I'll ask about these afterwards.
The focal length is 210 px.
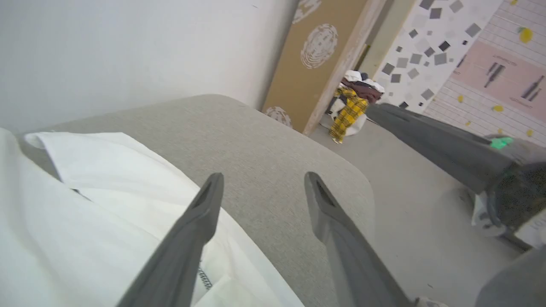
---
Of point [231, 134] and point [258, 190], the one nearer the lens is point [258, 190].
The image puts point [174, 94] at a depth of 58.3 centimetres.
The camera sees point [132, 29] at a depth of 41.3 centimetres.
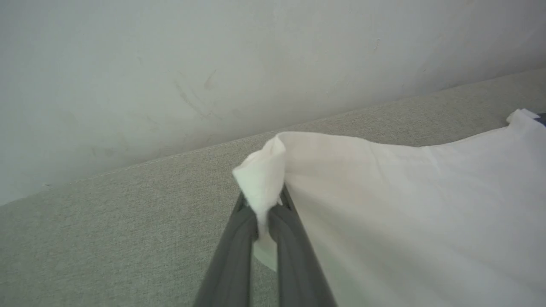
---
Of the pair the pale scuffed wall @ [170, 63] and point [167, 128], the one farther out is point [167, 128].
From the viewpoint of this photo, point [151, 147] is 35.6 centimetres away.
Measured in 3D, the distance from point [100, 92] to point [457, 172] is 39.6 centimetres.
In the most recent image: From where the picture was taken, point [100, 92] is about 25.2 centimetres away.
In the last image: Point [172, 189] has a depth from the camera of 19.7 centimetres.
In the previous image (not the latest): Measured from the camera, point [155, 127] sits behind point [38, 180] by 15.6 centimetres.
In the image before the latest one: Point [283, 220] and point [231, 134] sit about 20.3 centimetres from each other.
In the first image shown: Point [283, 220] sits 27.1 centimetres from the camera.
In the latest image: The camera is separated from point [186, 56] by 23.6 centimetres.
